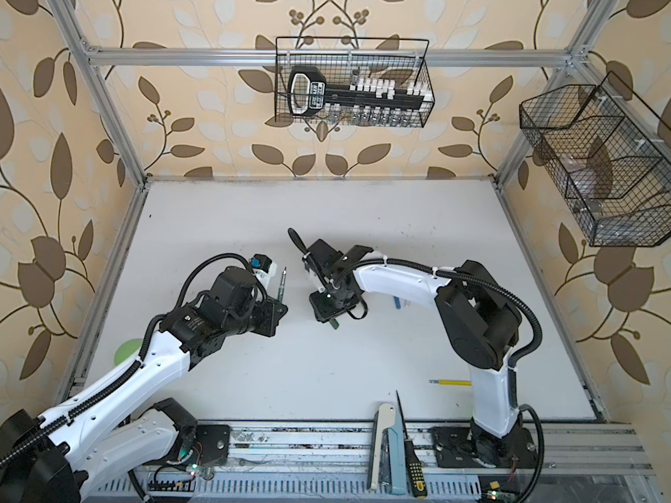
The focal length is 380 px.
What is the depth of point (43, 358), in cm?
81.7
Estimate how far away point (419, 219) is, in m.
1.12
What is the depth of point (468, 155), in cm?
118.7
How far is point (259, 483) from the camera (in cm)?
71.7
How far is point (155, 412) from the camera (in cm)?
64.8
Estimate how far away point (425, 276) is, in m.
0.57
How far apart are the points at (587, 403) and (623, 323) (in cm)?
18.8
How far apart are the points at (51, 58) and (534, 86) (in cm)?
118.4
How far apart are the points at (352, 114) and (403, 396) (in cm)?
64.0
